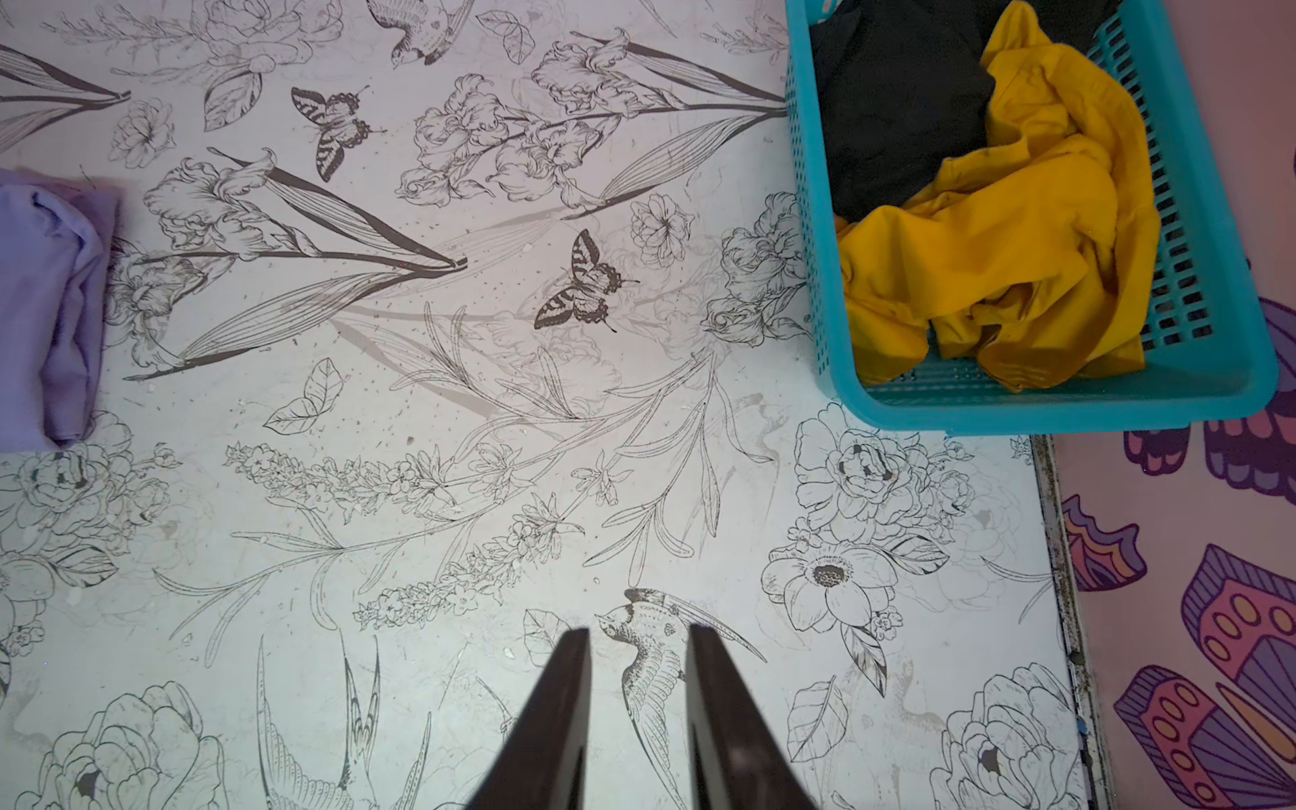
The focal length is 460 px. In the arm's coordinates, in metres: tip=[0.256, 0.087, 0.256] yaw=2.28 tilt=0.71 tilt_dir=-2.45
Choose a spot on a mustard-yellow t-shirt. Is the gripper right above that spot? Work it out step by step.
Mustard-yellow t-shirt: pixel (1017, 268)
Spot straight below the gripper: (635, 558)
Offset right in the image ≈ 0.227 m
Offset up in the image ≈ 0.163 m
Image right, in the arm's axes = (cos(yaw), sin(yaw)) = (cos(2.28), sin(2.28)) = (-0.651, 0.759)
Image up, in the arm's axes = (-sin(yaw), cos(yaw)) = (-0.759, -0.651)
Move = offset right * image right + offset up * image up = 0.227 * (-0.651, 0.759) + 0.163 * (-0.759, -0.651) = (-0.271, 0.066) m
New position = tip + move = (0.256, 0.087) + (-0.271, 0.066) = (-0.015, 0.153) m
Length of the move = sqrt((-0.271)^2 + 0.066^2) = 0.279 m
Lined up (within 0.02 m)? 0.279 >= 0.02, so no
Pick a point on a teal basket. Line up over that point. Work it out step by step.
Teal basket: pixel (1051, 410)
Spot straight below the gripper: (635, 558)
Offset right in the image ≈ 0.233 m
Offset up in the image ≈ 0.083 m
Image right, in the arm's axes = (cos(yaw), sin(yaw)) = (cos(2.28), sin(2.28)) = (-0.651, 0.759)
Image up, in the arm's axes = (-sin(yaw), cos(yaw)) = (-0.759, -0.651)
Move = offset right * image right + offset up * image up = 0.233 * (-0.651, 0.759) + 0.083 * (-0.759, -0.651) = (-0.215, 0.123) m
New position = tip + move = (0.256, 0.087) + (-0.215, 0.123) = (0.041, 0.210) m
Length of the move = sqrt((-0.215)^2 + 0.123^2) = 0.248 m
Lined up already (within 0.02 m)? 0.248 >= 0.02, so no
